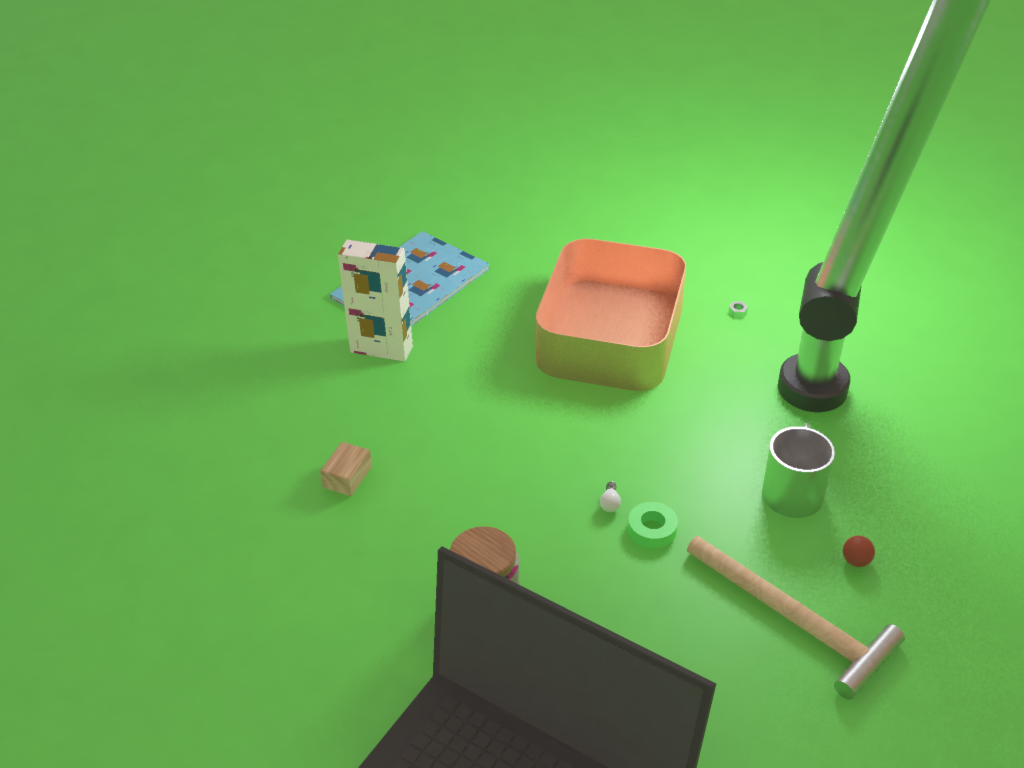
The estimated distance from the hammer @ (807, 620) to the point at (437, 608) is 0.45 m.
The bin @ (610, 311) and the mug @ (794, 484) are 0.48 m apart.
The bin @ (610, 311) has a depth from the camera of 1.97 m.
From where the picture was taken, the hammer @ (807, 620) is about 1.49 m away.
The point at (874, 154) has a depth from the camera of 1.54 m.
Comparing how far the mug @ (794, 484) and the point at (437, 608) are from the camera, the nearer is the point at (437, 608).
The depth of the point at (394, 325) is 1.84 m.
